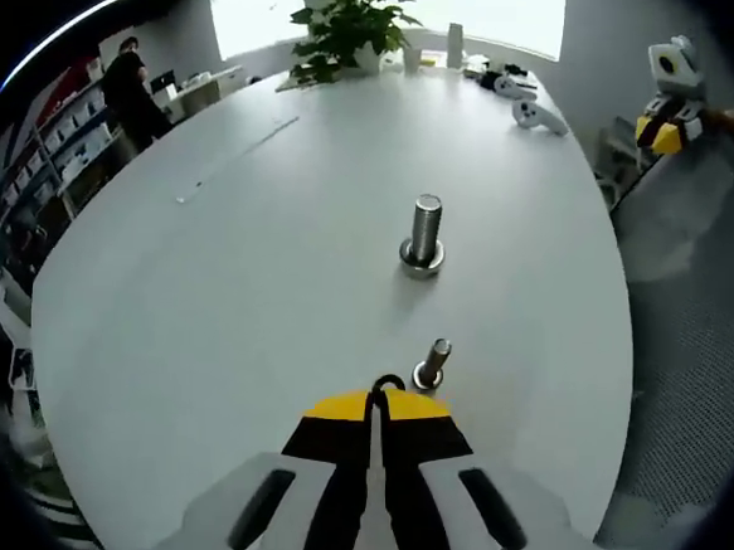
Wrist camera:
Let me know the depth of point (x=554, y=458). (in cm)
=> 11.8
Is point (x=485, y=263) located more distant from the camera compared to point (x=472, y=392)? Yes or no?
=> yes
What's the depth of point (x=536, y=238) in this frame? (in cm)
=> 23.5
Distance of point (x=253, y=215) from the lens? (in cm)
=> 28.4
